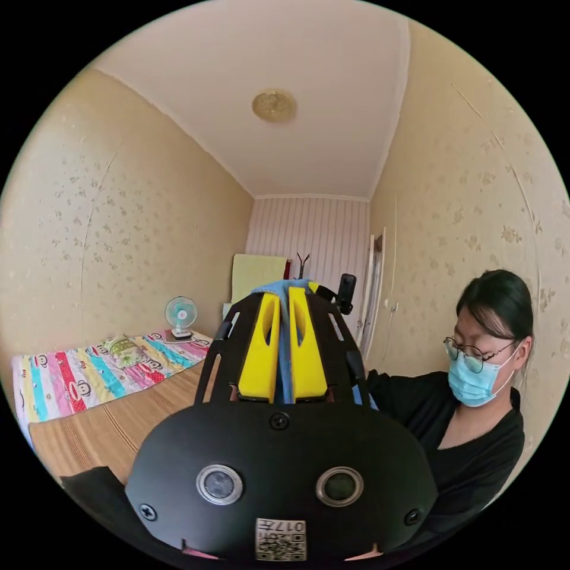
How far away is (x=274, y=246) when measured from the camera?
3.518 meters

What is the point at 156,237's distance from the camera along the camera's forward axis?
1.579 meters

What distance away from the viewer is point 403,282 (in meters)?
1.475

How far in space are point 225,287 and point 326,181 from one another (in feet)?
9.406

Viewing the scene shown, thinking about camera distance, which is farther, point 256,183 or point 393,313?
point 256,183

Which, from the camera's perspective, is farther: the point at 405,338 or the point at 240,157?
the point at 240,157

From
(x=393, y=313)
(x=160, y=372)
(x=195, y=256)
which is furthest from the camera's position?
(x=195, y=256)

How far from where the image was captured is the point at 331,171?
7.822 ft

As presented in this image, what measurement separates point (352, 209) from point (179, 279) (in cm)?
349.8

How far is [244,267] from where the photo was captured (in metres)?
3.247

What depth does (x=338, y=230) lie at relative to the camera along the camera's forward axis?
3.244 metres

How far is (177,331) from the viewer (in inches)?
74.39

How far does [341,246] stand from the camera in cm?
322.3

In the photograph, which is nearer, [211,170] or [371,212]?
[211,170]

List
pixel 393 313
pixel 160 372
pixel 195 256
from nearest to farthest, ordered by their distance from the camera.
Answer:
pixel 160 372
pixel 393 313
pixel 195 256

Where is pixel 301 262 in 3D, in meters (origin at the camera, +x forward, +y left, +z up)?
(3.327, -0.268, 0.580)

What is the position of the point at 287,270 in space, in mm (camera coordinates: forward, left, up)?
(3270, 18, 416)

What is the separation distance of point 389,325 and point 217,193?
3222 mm

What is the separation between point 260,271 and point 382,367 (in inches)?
102.07

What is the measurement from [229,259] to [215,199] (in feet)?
3.882

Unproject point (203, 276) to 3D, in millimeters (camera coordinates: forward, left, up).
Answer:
(2555, 1409, 242)

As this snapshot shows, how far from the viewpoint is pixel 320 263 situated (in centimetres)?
331.0

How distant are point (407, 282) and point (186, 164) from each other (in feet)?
9.999
